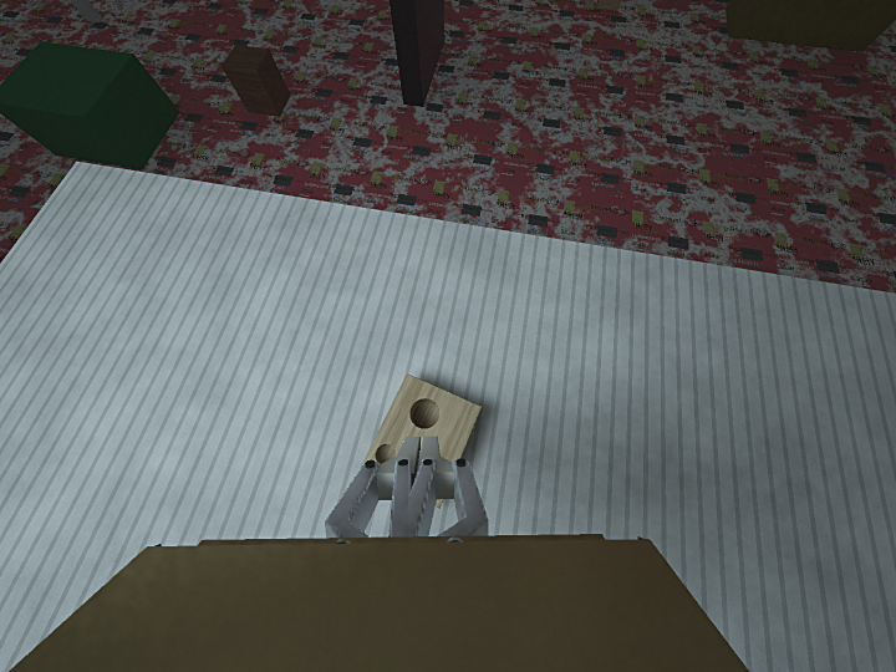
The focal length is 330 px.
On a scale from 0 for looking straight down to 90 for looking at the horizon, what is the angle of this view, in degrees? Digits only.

19

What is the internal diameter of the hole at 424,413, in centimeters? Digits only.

2.6

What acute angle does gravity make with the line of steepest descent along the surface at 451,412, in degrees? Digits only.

90

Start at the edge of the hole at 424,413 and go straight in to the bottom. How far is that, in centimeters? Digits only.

2.5

